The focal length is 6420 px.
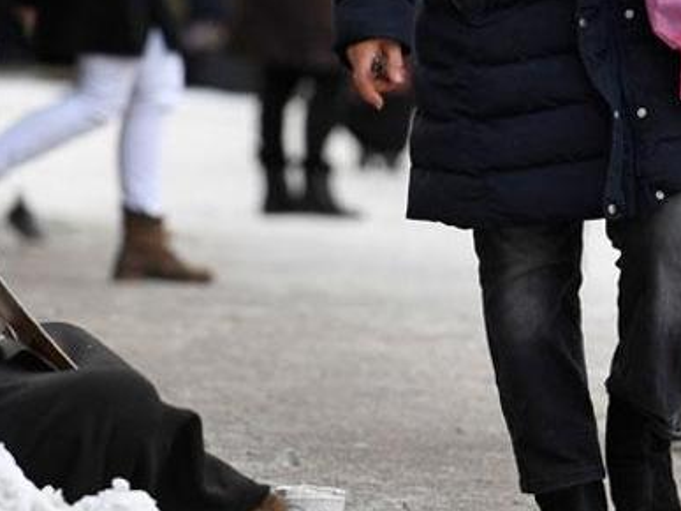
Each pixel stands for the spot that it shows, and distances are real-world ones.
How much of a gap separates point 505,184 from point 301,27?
17173 mm

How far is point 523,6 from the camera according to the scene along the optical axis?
36.9 feet

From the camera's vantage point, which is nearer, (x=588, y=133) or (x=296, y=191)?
(x=588, y=133)

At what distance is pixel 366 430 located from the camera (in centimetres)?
1500

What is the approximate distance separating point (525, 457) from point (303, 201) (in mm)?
17109

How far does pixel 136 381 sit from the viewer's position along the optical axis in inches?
401

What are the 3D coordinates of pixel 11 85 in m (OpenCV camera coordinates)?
(-2.44, -1.26, 47.58)

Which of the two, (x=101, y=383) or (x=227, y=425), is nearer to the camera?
(x=101, y=383)

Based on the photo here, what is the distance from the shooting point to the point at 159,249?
2150cm

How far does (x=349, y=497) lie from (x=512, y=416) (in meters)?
1.39

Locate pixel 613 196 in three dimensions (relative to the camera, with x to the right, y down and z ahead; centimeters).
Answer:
(47, -10, 1107)

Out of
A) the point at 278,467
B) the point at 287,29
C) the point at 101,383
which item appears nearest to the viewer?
the point at 101,383

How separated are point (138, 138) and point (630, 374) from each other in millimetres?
10096

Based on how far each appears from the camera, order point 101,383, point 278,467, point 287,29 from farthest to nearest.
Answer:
point 287,29, point 278,467, point 101,383

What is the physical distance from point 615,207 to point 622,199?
0.06 feet

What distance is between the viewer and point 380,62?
1116 cm

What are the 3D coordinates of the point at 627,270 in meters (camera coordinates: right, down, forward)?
(0.51, 0.03, 11.37)

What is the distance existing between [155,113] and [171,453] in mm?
11328

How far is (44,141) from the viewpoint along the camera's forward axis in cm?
2200

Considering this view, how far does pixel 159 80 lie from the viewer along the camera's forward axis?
70.5ft

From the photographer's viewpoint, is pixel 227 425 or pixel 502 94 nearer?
pixel 502 94

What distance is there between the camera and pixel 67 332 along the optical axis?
11.1m

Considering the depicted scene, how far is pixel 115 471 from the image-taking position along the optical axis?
10.2 metres
